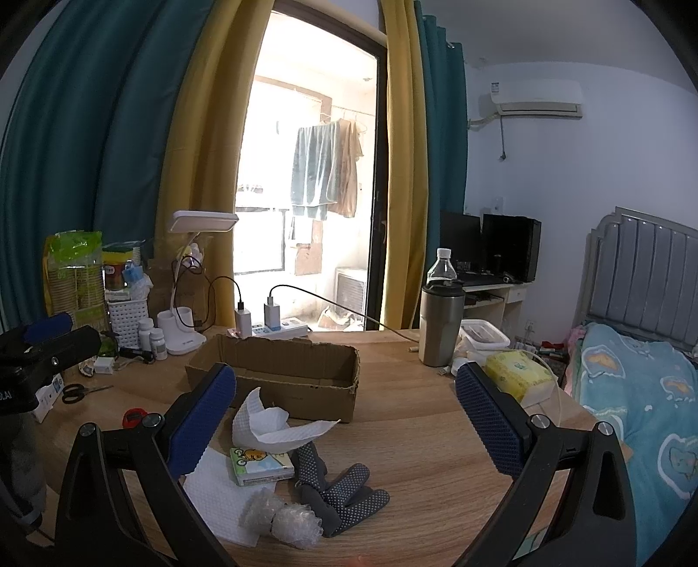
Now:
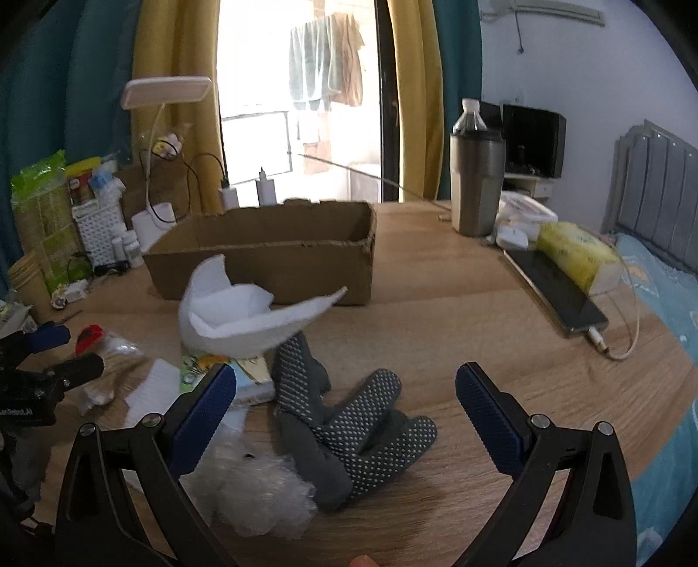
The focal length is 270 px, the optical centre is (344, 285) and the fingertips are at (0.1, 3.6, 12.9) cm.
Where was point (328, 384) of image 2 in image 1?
[326, 470]
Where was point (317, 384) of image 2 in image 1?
[321, 470]
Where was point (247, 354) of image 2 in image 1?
[278, 452]
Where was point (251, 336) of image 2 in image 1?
[284, 443]
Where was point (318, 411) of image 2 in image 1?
[322, 483]
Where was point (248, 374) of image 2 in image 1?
[279, 462]
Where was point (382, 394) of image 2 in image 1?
[358, 477]
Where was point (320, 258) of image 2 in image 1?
[322, 395]
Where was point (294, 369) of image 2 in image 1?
[308, 461]
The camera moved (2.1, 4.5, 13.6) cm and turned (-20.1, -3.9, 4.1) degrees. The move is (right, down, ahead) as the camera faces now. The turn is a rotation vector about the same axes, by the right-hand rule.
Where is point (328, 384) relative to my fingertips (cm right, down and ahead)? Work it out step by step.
In image 1: (326, 470)
Lens distortion: too large to triangulate
Estimated depth ≈ 17.6 cm
Right of the camera ≈ -1.1 cm
Down from the camera ≈ 6.8 cm
From the fingertips = (right, down, depth) - fingertips = (-1.1, 6.8, 17.6) - (0.1, 3.6, 12.9) = (-1.2, 3.2, 4.7) cm
Would closing now pinch that exact spot? no
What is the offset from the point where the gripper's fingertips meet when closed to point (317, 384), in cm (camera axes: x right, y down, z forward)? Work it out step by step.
In image 1: (321, 470)
Lens distortion: large, but it mostly cancels out here
Corrected for the turn = (321, 470) rotated by (20.1, 3.9, -4.1) degrees = (350, 354)
Parallax in x = 350 - 317 = 33 px
Pixels from centre = 350 - 344 = 6 px
Depth = (focal length * move right - pixels from centre * move ahead) / parallax = (270 * 2.1 - 6 * 13.6) / 33 = (567 - 81.6) / 33 = 485.4 / 33 = 14.7 cm
Right of the camera ≈ -1.6 cm
Down from the camera ≈ 5.7 cm
From the fingertips = (right, down, depth) - fingertips = (-1.6, 5.7, 14.7) - (0.1, 3.6, 12.9) = (-1.7, 2.1, 1.8) cm
Would closing now pinch that exact spot? no
